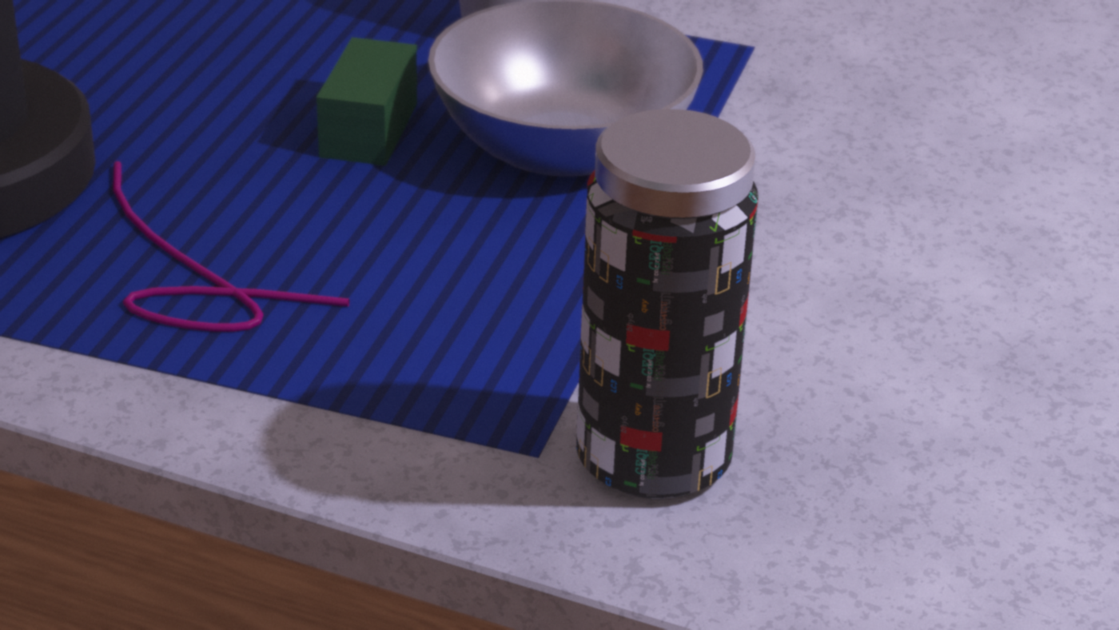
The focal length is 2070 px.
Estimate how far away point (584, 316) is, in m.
0.829
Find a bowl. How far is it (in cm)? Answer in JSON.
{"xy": [559, 77], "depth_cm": 112.2}
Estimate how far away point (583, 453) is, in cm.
86.3
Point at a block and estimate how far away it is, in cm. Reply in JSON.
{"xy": [367, 101], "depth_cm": 105.1}
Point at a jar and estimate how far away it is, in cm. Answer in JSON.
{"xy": [665, 301], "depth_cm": 79.5}
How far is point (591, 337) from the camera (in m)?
0.826
